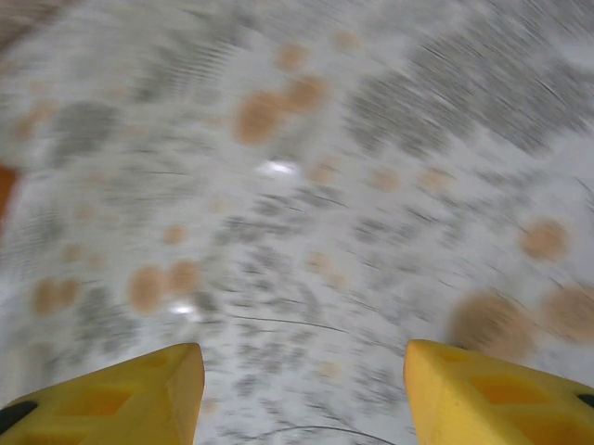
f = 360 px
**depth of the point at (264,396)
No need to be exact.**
The point at (264,396) lies at roughly 9 inches from the camera.

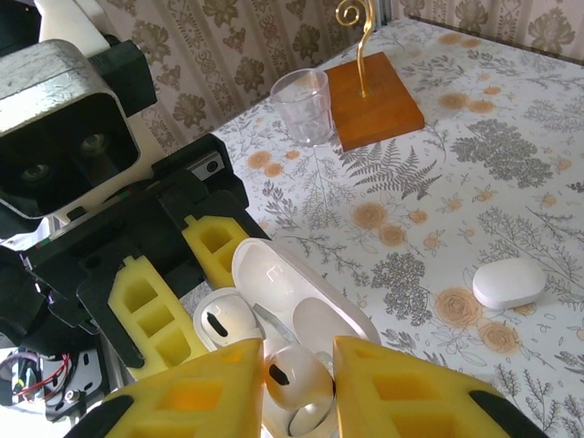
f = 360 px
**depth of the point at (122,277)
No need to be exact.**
The point at (122,277) lies at roughly 5 inches from the camera.

